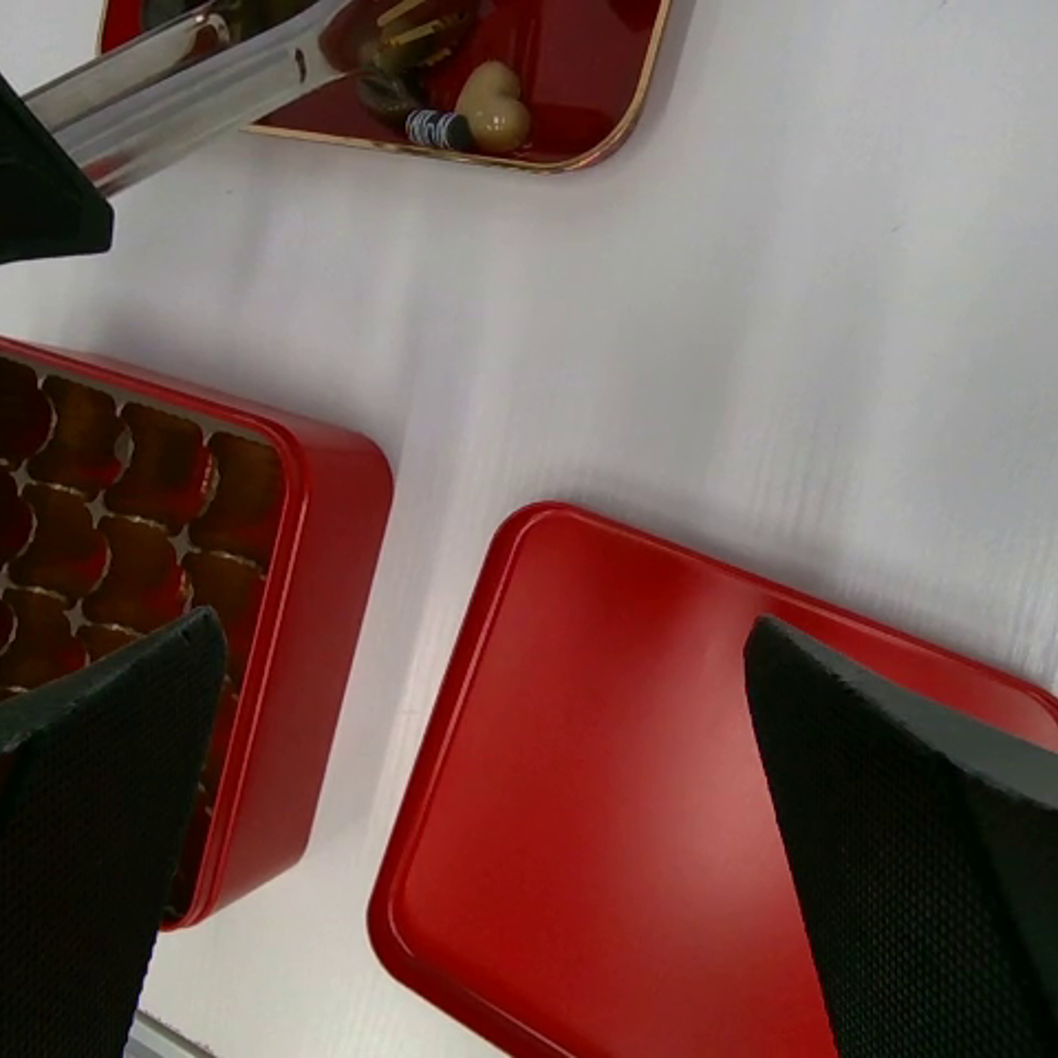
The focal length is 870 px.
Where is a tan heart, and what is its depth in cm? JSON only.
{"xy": [501, 122], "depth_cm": 28.9}
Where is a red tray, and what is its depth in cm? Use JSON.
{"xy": [585, 898], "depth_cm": 29.4}
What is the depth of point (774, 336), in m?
0.267
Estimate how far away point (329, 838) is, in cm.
33.9
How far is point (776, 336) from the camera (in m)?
0.266
